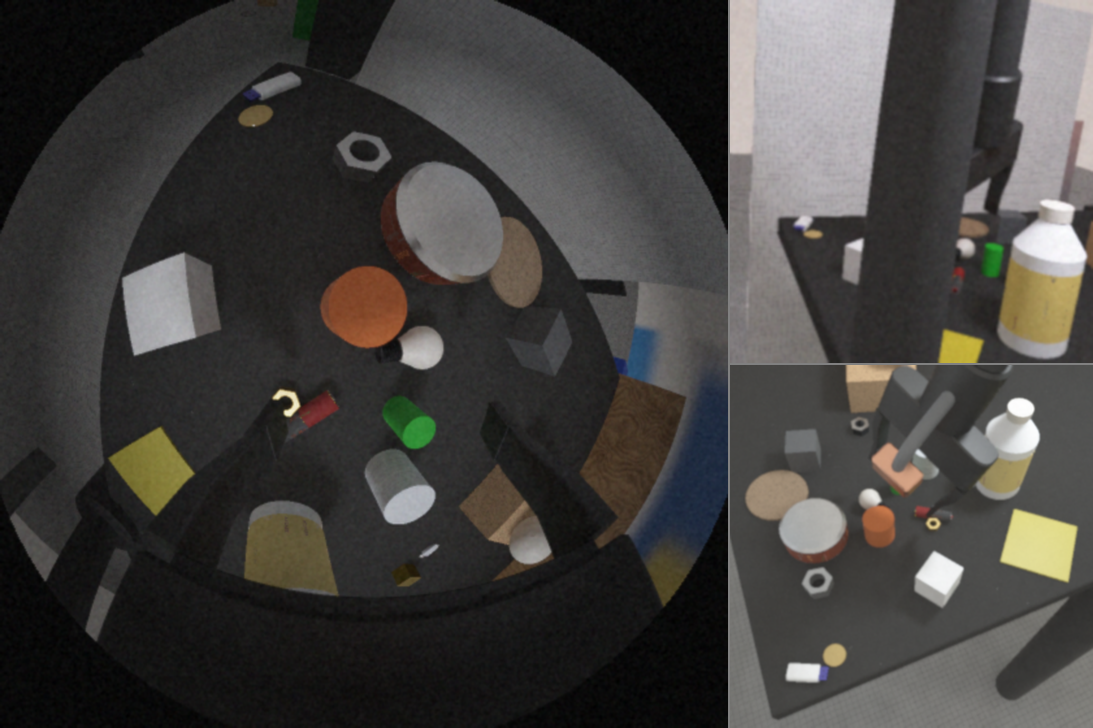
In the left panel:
finger-to-nut at <292, 393> gap: 7 centimetres
measured fingertip distance to the can at <442, 225>: 11 centimetres
the cylinder at <409, 422> relative to gripper: right by 2 centimetres / down by 2 centimetres / forward by 3 centimetres
